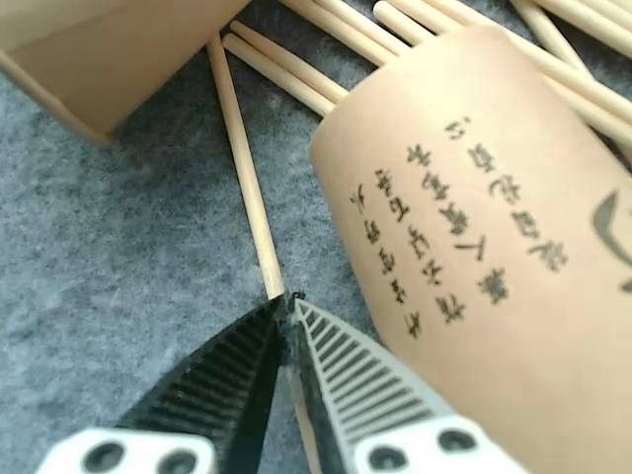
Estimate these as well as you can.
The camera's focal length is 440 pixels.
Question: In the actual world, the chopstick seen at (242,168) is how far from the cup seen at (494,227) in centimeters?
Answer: 8.6

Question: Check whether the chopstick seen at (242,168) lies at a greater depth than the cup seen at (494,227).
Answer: Yep.

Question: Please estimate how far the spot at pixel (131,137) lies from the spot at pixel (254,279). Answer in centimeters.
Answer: 6.2

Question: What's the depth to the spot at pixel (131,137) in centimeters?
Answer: 14.7

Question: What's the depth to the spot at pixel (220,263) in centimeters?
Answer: 13.9

